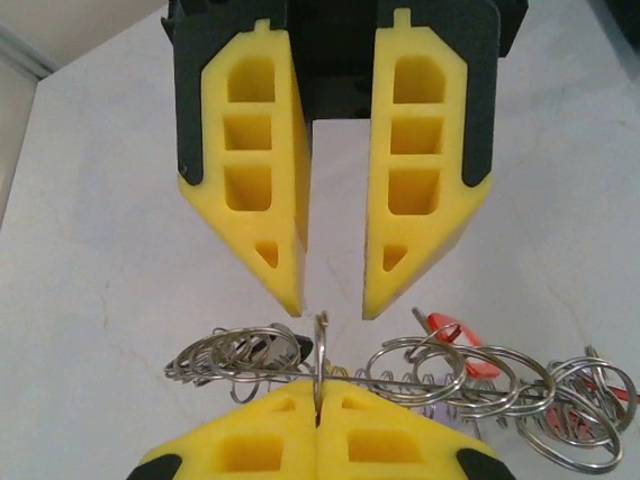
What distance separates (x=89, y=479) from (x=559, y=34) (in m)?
0.517

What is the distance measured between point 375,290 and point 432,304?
0.212m

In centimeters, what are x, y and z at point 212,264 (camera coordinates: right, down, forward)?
(-9.7, 2.2, 39.4)

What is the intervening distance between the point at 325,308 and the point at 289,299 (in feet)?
0.761

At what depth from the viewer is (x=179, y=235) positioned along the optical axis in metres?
0.428

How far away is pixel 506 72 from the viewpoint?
33.4 centimetres

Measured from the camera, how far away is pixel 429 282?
0.301m

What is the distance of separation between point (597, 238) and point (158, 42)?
56.3cm

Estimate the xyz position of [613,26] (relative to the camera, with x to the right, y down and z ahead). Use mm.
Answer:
(205, -149, 310)

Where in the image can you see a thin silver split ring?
[320, 345]

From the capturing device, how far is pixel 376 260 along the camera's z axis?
0.095m

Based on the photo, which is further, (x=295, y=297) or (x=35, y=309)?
(x=35, y=309)

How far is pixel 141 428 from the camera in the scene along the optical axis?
363 mm

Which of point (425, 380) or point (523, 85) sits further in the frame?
point (523, 85)

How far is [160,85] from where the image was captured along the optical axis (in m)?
0.541

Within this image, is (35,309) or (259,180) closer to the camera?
(259,180)

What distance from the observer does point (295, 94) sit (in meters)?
0.105

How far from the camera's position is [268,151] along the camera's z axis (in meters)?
0.097
